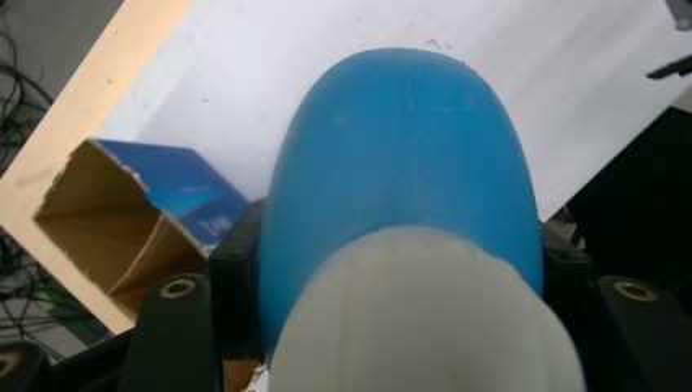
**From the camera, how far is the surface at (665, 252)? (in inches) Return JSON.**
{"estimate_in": 17.9}

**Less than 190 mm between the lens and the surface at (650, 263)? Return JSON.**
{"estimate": false}

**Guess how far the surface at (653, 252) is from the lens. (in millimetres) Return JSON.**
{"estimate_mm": 463}

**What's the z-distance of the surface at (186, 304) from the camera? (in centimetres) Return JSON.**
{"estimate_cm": 7.3}

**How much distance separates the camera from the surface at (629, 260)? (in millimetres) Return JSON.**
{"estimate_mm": 478}

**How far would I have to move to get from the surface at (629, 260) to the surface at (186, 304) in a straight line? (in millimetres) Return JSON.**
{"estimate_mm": 585}

